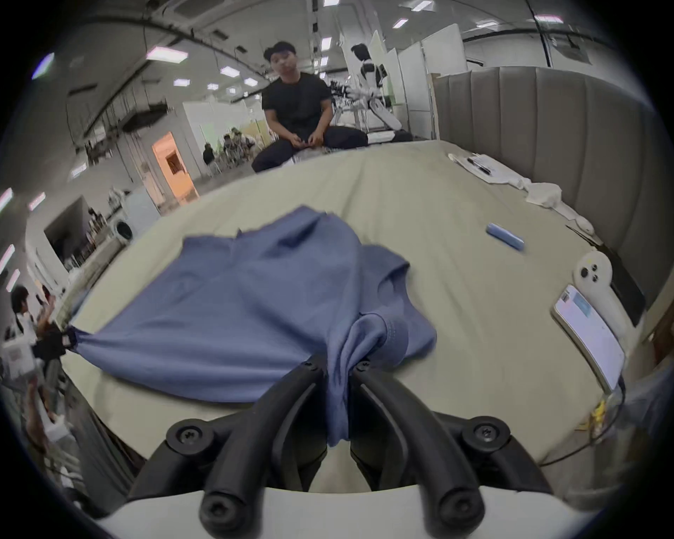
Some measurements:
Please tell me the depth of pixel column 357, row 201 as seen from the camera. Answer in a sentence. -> Measured from the camera, pixel column 357, row 201 is 39.5 cm away.
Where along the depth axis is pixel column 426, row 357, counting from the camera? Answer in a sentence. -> In camera coordinates, pixel column 426, row 357 has a depth of 15.3 cm.
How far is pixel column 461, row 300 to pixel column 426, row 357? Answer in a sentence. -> A straight line from pixel column 461, row 300 to pixel column 426, row 357 would be 7.6 cm long.
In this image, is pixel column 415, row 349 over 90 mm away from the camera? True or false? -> true
